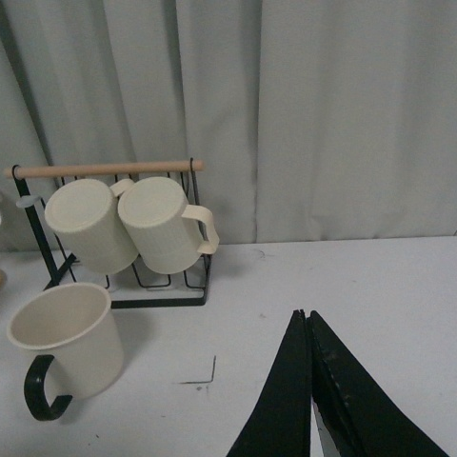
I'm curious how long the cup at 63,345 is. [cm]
11.5 centimetres
